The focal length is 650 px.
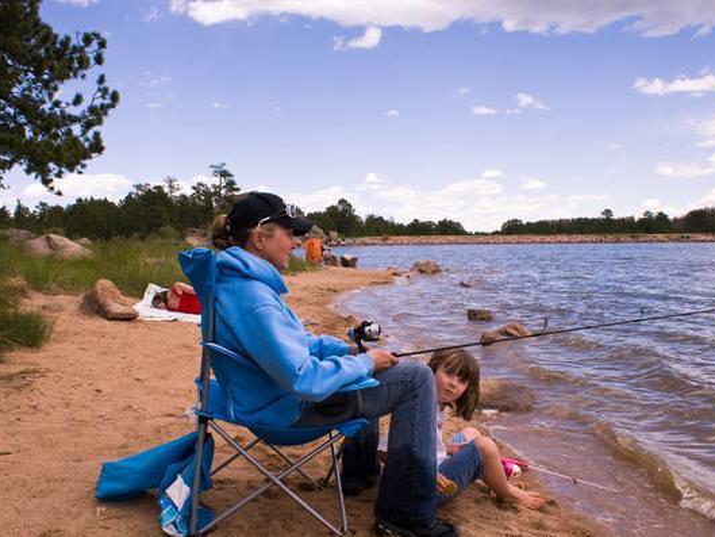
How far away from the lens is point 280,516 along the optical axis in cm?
328

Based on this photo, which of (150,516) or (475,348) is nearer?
(150,516)

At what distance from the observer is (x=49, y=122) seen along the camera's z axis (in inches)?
544

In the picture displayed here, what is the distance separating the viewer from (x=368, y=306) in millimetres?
15563

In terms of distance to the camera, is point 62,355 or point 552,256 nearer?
point 62,355

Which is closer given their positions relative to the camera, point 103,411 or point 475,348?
point 103,411

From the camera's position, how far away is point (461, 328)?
12080 mm

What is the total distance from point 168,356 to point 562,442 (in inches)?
169

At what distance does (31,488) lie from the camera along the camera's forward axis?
11.1 ft

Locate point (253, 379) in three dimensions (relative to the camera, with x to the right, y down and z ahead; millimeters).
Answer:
(-458, 487, 2831)

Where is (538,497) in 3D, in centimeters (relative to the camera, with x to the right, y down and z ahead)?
(109, 137, 390)

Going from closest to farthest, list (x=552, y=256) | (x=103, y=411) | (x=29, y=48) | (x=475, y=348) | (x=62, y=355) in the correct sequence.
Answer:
(x=103, y=411), (x=62, y=355), (x=475, y=348), (x=29, y=48), (x=552, y=256)

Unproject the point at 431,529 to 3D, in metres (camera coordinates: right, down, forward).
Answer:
(0.35, 1.24, 3.07)

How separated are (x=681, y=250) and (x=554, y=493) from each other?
64.3 metres

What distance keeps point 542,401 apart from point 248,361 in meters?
4.66

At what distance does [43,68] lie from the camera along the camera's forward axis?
1312cm

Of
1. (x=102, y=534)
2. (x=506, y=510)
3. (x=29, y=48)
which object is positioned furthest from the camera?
(x=29, y=48)

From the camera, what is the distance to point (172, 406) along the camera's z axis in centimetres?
528

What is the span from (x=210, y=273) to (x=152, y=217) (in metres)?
48.8

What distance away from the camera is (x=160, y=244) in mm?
19447

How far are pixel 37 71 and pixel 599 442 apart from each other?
42.3 feet

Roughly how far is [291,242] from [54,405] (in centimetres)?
296

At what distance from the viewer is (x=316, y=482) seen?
3740 millimetres
